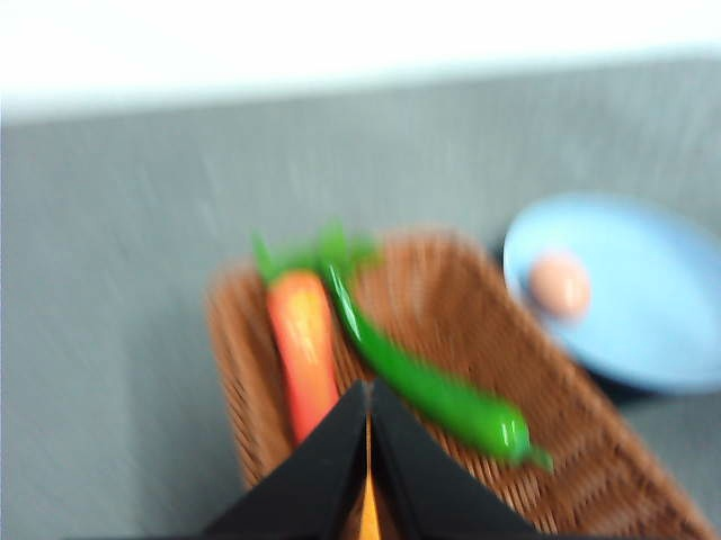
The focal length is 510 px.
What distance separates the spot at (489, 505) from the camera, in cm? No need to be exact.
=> 7
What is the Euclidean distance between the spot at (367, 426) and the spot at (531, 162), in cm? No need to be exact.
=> 57
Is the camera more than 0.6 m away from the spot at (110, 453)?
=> no
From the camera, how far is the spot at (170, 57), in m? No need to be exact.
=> 0.64
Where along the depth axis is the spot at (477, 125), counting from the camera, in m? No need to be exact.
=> 0.67
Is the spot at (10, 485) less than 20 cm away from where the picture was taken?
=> no
